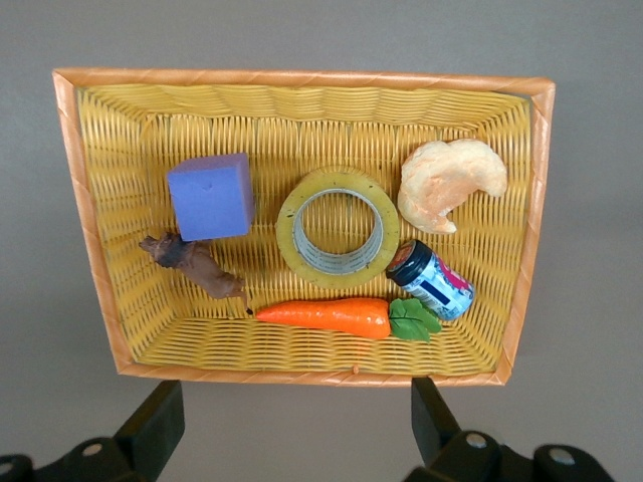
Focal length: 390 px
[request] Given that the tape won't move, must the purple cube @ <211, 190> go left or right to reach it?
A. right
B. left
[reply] A. right
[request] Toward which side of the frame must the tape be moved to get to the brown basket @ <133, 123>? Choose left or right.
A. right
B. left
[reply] B. left
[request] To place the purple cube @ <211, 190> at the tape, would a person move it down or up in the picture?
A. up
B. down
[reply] B. down
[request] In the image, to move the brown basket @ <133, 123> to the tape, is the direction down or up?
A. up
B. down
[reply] B. down
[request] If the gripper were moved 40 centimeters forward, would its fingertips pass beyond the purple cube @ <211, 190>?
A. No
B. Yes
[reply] B. Yes
